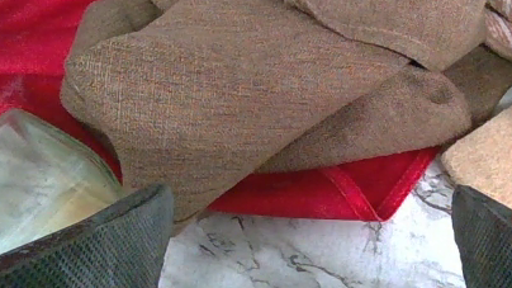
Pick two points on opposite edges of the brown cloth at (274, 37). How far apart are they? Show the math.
Real size ≈ 17.0 cm
Endpoints: (91, 6), (449, 68)
Apparent size = √((449 - 91)² + (68 - 6)²) = 363 px
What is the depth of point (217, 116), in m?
0.180
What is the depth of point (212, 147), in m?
0.184
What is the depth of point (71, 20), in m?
0.281
